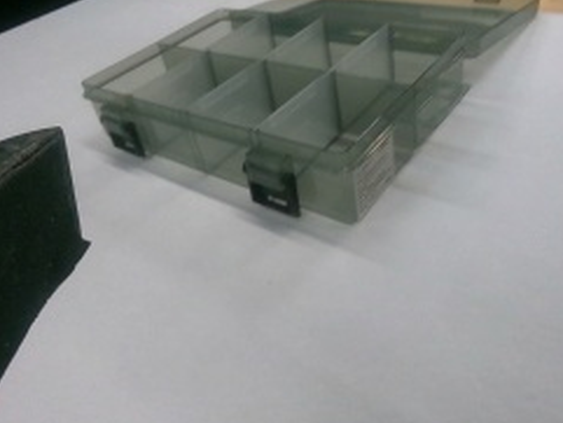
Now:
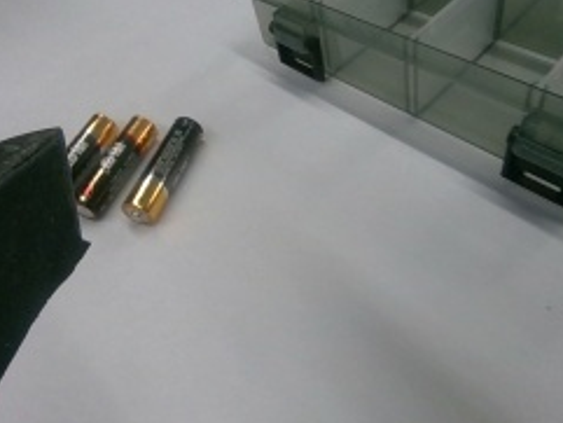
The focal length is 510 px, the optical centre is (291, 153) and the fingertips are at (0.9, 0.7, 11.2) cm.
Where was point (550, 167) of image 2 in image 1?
[269, 184]
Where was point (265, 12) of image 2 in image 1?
[98, 110]
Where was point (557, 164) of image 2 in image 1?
[272, 181]
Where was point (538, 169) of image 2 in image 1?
[268, 189]
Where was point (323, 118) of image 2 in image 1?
[140, 182]
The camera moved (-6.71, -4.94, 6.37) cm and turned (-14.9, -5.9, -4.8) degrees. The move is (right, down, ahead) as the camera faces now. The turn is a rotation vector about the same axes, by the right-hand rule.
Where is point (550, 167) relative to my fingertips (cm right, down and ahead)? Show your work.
Same point in image 1: (269, 184)
Lens distortion: small
Without the rotation = (269, 184) rotated by (14.9, 5.9, 4.8) degrees = (325, 50)
Shift in x = 325 - 550 = -225 px
Pixels from centre = 325 - 291 = 34 px
Depth = (focal length · move right - pixels from centre · move ahead) / shift = (510 · (-6.71) - 34 · 6.37) / (-225) = (-3422.1 - 216.58) / (-225) = -3638.68 / (-225) = 16.2 cm
Right of the camera = (x - centre x) · depth / focal length = (550 - 291) · 16.2 / 510 = 8.2 cm
Down from the camera = (y - centre y) · depth / focal length = (167 - 153) · 16.2 / 510 = 0.4 cm
From the fingertips = (right, down, depth) - fingertips = (8.2, 0.4, 16.2) - (0.9, 0.7, 11.2) = (7.3, -0.3, 5.0) cm
Would the fingertips close on that exact spot? no
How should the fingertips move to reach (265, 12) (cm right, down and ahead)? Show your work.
Same point in image 1: (98, 110)
Lens distortion: small
Without the rotation = (98, 110) rotated by (14.9, 5.9, 4.8) degrees = (156, -41)
Shift in x = 156 - 265 = -109 px
Pixels from centre = 156 - 291 = -135 px
Depth = (focal length · move right - pixels from centre · move ahead) / shift = (510 · (-6.71) - (-135) · 6.37) / (-109) = (-3422.1 - (-859.95)) / (-109) = -2562.15 / (-109) = 23.5 cm
Right of the camera = (x - centre x) · depth / focal length = (265 - 291) · 23.5 / 510 = -1.2 cm
Down from the camera = (y - centre y) · depth / focal length = (12 - 153) · 23.5 / 510 = -6.5 cm
From the fingertips = (right, down, depth) - fingertips = (-1.2, -6.5, 23.5) - (0.9, 0.7, 11.2) = (-2.1, -7.2, 12.3) cm
Would the fingertips close on that exact spot? no
